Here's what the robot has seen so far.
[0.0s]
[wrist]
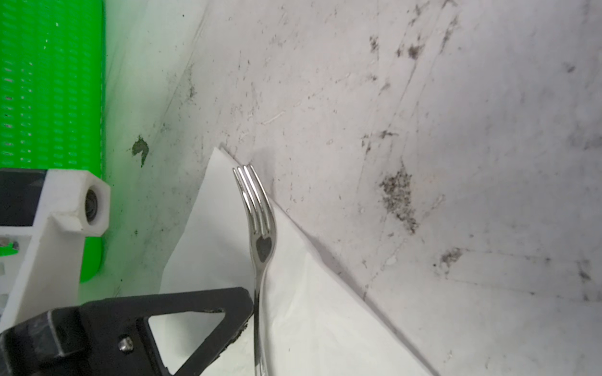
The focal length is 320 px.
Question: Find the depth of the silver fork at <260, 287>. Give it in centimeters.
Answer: 19 cm.

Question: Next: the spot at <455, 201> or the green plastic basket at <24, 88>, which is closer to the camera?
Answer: The closer one is the spot at <455, 201>.

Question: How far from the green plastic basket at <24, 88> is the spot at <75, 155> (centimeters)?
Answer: It's about 6 cm.

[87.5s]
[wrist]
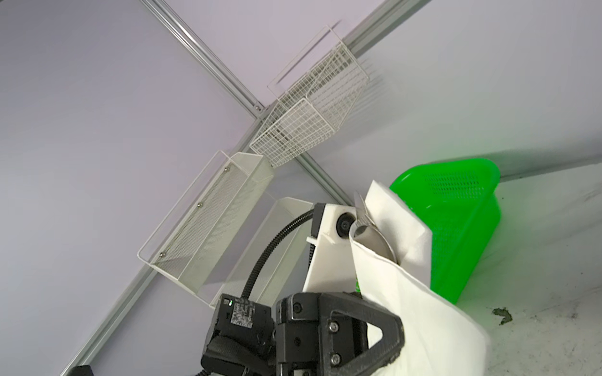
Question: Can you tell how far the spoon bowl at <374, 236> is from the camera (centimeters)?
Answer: Depth: 22 cm.

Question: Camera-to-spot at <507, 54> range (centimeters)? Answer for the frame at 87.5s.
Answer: Somewhere near 52 cm.

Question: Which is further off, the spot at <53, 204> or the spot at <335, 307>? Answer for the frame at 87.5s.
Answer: That would be the spot at <53, 204>.

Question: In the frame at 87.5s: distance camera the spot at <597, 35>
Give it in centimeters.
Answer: 44 cm, roughly.

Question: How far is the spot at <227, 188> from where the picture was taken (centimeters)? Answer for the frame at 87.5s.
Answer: Estimated at 83 cm.

